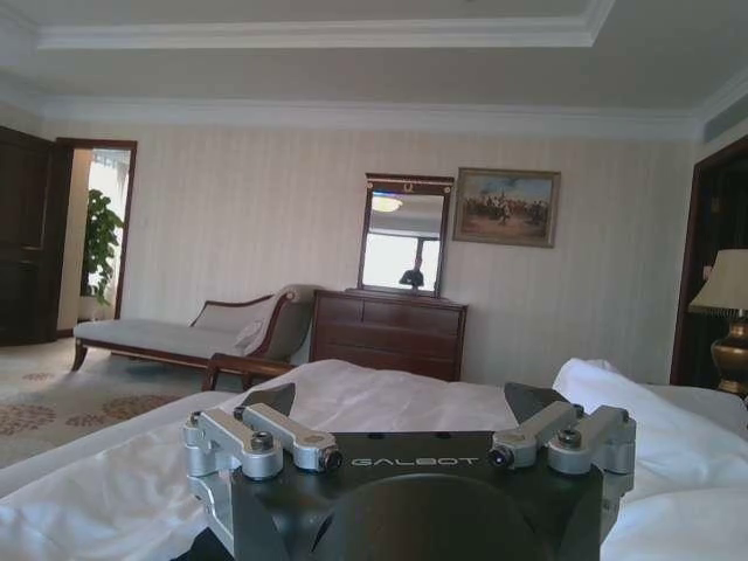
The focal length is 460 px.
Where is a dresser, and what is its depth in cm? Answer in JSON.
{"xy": [375, 330], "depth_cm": 339.2}
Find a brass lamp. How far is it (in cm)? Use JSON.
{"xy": [722, 297], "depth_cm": 217.7}
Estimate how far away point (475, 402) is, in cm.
151.5
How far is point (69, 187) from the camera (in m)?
4.540
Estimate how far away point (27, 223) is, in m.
4.253
